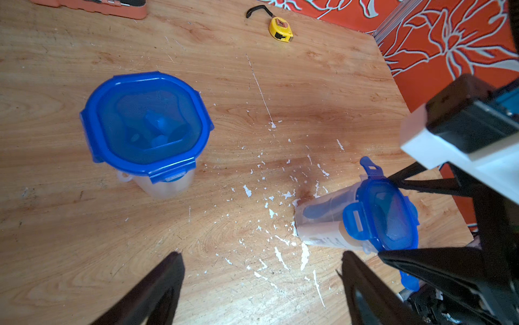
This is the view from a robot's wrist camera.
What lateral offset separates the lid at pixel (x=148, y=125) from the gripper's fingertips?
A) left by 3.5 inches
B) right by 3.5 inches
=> A
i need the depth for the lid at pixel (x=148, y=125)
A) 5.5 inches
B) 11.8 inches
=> A
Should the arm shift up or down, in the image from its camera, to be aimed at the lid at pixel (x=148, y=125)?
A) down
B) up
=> B
